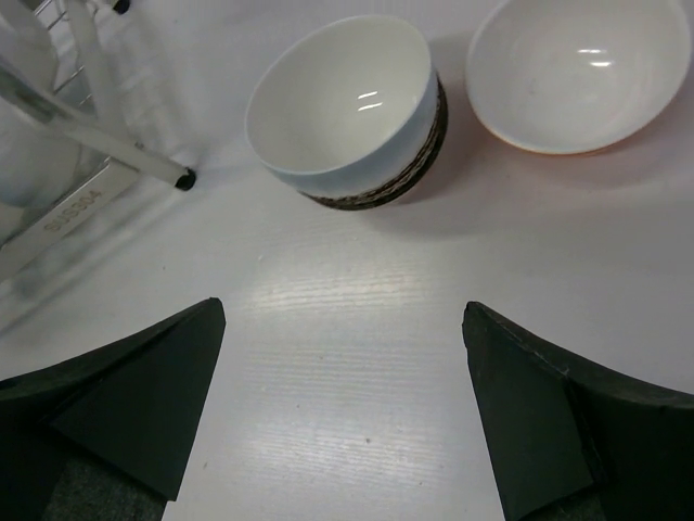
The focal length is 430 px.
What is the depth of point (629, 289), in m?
0.260
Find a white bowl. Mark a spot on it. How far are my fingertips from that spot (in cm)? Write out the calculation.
Where the fingertips would meet: pixel (340, 311), depth ≈ 14.9 cm
White bowl: pixel (345, 116), depth ≈ 28.6 cm
Forward = object depth − fingertip depth = 28.6 − 14.9 = 13.7 cm
Right of the fingertips ≈ -0.2 cm
Down from the fingertips ≈ -11.4 cm
Distance = √(forward² + right² + down²) = √(13.7² + (-0.2)² + (-11.4)²) = 17.8 cm
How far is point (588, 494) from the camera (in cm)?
7.0
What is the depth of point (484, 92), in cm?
26.8
